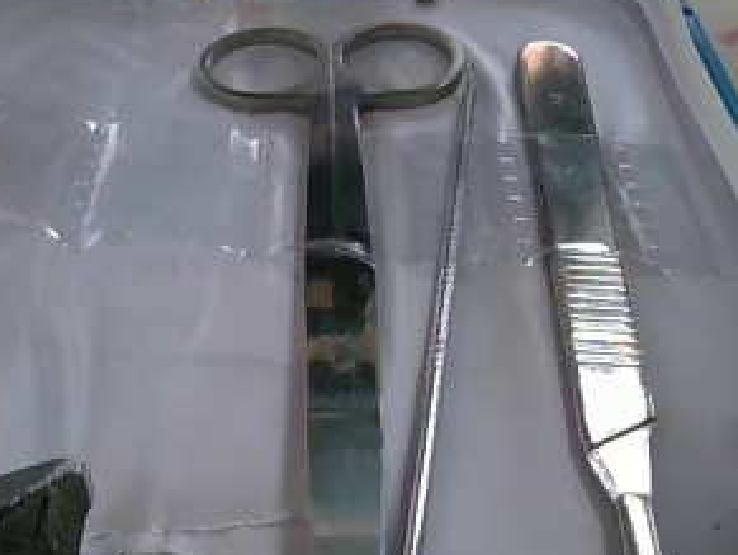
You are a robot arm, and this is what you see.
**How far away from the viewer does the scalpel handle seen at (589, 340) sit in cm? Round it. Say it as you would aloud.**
thirteen centimetres

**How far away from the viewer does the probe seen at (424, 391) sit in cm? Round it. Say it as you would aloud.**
twelve centimetres

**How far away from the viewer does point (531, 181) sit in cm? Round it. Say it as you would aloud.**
sixteen centimetres

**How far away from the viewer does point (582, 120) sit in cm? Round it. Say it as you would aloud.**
seventeen centimetres

